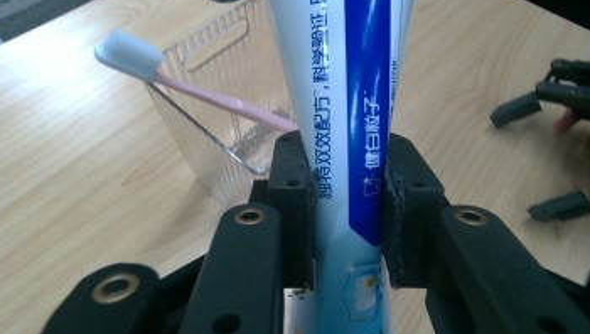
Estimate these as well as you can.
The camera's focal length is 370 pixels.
Between the spot at pixel (105, 95) and the spot at pixel (280, 12), the one lying at greater depth is the spot at pixel (105, 95).
In camera coordinates, the spot at pixel (366, 48) has a depth of 8.0 centimeters.
From the camera's viewpoint, the farther of the spot at pixel (213, 75) and the spot at pixel (415, 215) is the spot at pixel (213, 75).
Along the camera's viewing axis, the spot at pixel (346, 193) is 8.8 centimeters out.
Relative to the camera, the spot at pixel (390, 71) sits at a depth of 8.3 centimeters.
